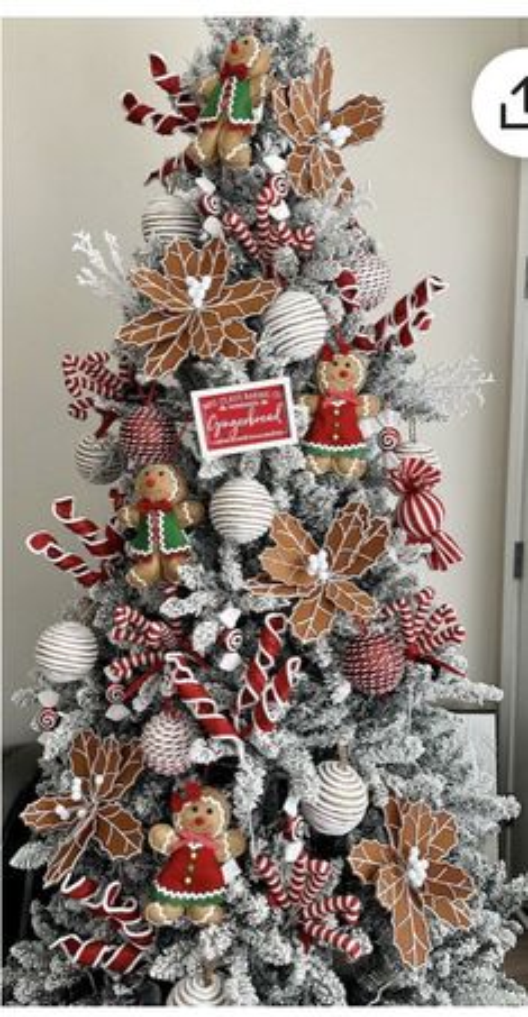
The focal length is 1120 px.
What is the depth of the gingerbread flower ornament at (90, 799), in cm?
142.0
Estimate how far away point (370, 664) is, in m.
1.373
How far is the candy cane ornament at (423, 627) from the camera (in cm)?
141.7
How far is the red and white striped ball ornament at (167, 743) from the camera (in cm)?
135.2
